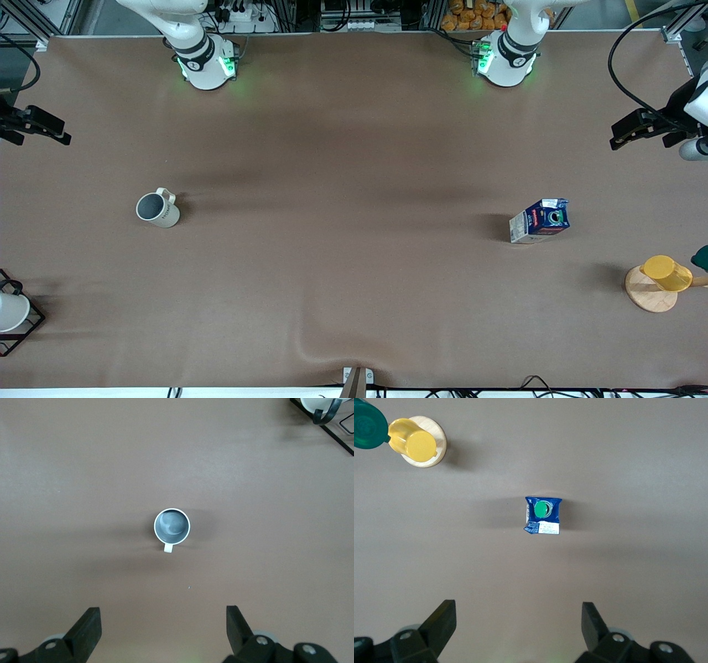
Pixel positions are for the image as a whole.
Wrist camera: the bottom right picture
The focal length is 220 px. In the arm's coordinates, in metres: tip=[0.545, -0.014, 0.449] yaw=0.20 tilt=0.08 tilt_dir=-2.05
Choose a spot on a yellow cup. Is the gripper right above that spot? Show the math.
Yellow cup: pixel (412, 441)
Where the gripper would land: (536, 531)
Gap right in the image ≈ -0.241 m
Gap up in the image ≈ 0.208 m
Image right, in the arm's axes = (cos(yaw), sin(yaw)) = (cos(0.20), sin(0.20)) = (0.980, 0.199)
Image up, in the arm's axes = (-sin(yaw), cos(yaw)) = (-0.199, 0.980)
Move = gap right × image right + gap up × image up = -0.241 × (0.980, 0.199) + 0.208 × (-0.199, 0.980) = (-0.278, 0.156) m
New position = tip + move = (0.545, -0.014) + (-0.278, 0.156) = (0.267, 0.142) m
Length of the move = √((-0.278)² + 0.156²) = 0.319 m
Lined up (within 0.02 m)? 0.319 ≥ 0.02, so no
